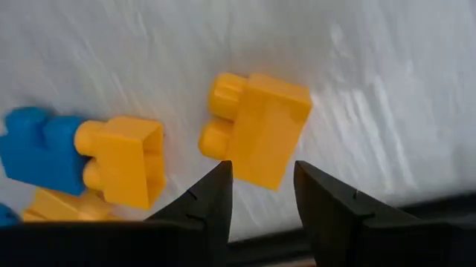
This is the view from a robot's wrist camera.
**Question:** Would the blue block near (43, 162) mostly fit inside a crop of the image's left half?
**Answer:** yes

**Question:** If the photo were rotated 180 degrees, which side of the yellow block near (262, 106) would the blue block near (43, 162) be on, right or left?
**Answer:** right

